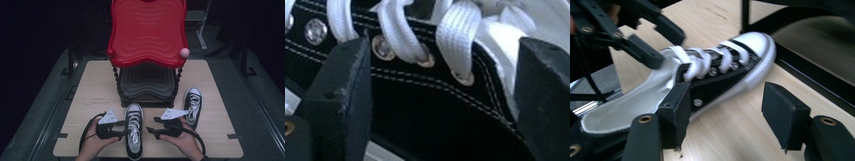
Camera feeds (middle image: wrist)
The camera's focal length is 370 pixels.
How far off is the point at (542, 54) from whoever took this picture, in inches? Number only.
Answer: 3.4
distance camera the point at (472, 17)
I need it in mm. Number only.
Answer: 111
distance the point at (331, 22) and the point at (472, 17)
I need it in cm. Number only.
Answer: 4.9
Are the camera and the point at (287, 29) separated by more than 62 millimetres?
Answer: Yes
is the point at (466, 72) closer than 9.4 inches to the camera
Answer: Yes
